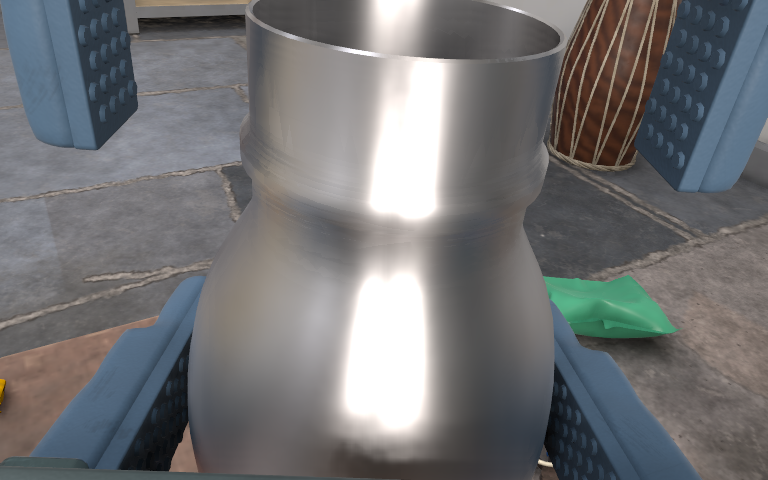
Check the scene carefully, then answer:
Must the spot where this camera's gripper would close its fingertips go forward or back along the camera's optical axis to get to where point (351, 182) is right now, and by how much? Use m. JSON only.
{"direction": "back", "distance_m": 0.083}

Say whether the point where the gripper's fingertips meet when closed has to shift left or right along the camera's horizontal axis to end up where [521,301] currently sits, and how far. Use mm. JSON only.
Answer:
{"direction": "right", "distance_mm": 28}

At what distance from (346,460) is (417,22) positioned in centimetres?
8.1

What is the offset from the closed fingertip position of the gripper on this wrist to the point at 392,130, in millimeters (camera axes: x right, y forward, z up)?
(5, -87, 36)

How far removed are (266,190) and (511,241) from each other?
4.0cm

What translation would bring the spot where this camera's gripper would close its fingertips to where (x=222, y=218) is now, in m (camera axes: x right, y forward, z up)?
(-0.311, 0.981, 0.064)

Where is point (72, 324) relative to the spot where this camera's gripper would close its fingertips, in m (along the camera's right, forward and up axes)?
(-0.454, 0.698, -0.103)

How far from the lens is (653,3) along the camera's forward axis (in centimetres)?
128.3

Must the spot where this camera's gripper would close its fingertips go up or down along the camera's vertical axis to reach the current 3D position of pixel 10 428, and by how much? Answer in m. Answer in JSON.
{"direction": "down", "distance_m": 0.201}

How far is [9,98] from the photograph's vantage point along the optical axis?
1.556m

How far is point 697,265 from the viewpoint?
3.771ft

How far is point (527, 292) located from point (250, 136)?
53 millimetres

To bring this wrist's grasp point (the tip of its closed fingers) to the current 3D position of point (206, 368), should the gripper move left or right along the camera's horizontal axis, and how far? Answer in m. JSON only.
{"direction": "left", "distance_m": 0.027}

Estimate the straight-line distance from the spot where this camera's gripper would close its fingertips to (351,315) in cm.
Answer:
7.5

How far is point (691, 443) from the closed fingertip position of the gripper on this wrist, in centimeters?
77.7

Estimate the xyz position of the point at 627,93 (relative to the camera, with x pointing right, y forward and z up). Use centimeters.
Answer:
(56.6, 135.9, 34.0)

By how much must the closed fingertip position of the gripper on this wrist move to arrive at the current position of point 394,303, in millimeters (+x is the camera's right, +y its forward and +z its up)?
(6, -74, 12)

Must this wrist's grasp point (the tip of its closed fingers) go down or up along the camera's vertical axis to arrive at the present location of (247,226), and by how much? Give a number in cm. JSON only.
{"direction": "up", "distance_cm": 2.4}

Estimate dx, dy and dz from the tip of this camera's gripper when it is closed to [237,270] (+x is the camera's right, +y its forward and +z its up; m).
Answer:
(-0.021, -0.063, 0.016)

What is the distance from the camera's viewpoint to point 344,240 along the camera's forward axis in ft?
0.279
